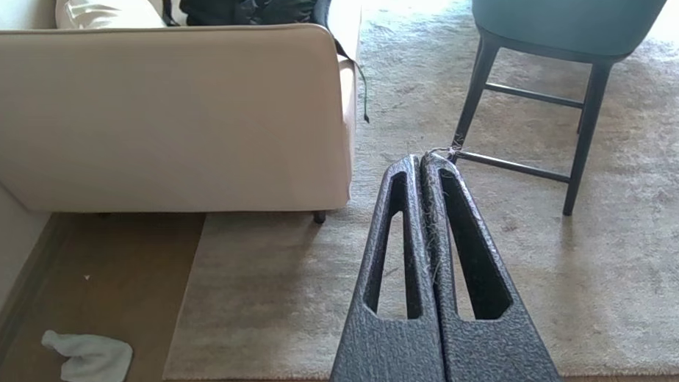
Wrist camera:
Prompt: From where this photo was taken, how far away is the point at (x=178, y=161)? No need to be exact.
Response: ~1.1 m

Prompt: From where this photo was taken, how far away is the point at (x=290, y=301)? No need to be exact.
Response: ~1.2 m

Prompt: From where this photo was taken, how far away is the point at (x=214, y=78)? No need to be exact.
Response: ~0.9 m

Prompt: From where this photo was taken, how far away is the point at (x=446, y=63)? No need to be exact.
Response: ~1.8 m

